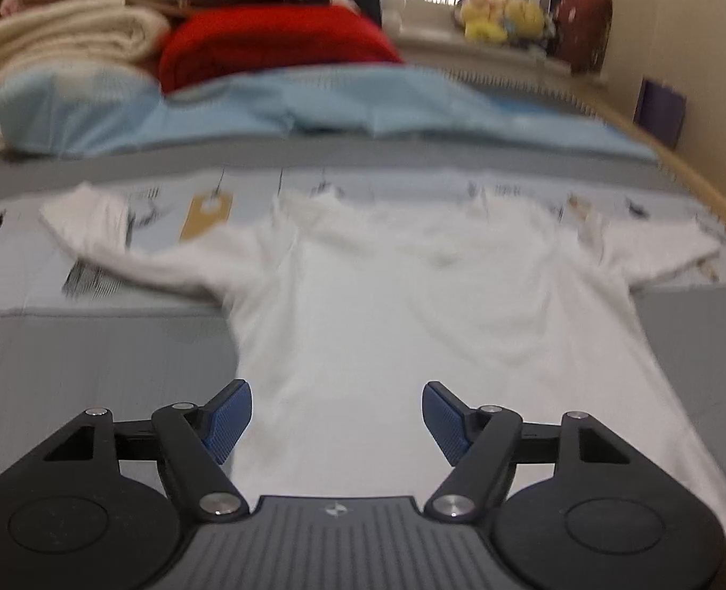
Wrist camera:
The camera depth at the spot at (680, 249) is 0.563 meters.
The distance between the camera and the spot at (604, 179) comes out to 0.736 meters.
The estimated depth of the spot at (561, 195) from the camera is 0.643 meters.
